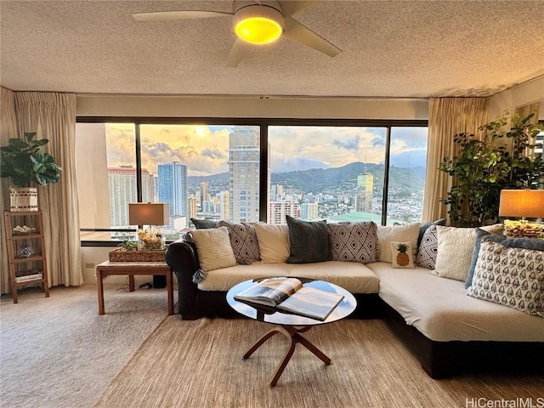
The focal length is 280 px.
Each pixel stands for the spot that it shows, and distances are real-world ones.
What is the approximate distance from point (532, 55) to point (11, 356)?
499 centimetres

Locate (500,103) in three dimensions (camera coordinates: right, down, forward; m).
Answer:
(2.80, -1.24, 3.43)

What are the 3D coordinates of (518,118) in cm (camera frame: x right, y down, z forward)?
(253, -88, 286)

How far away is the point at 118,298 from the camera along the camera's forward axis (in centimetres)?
331

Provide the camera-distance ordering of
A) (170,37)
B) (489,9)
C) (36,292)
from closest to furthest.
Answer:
(489,9) → (170,37) → (36,292)

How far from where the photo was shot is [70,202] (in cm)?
358

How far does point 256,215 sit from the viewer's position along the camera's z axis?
397 centimetres

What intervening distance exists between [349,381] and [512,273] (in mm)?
1415

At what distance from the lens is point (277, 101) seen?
3.76 m

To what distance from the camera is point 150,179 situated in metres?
3.91

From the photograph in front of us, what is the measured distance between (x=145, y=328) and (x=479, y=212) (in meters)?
3.87

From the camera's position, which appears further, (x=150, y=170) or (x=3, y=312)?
(x=150, y=170)

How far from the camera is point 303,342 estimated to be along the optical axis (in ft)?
6.72

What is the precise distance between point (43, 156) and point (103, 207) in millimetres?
951

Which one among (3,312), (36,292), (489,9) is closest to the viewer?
(489,9)

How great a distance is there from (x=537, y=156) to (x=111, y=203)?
518 cm

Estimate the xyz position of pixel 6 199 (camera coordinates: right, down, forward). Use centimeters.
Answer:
(-324, -6, 341)

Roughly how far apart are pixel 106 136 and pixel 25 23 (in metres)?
1.95

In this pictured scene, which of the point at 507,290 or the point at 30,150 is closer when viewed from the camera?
the point at 507,290

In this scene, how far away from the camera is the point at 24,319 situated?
9.15 feet

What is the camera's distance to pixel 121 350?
2.26 meters

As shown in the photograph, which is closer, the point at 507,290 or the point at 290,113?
the point at 507,290

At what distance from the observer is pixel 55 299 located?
3262 mm
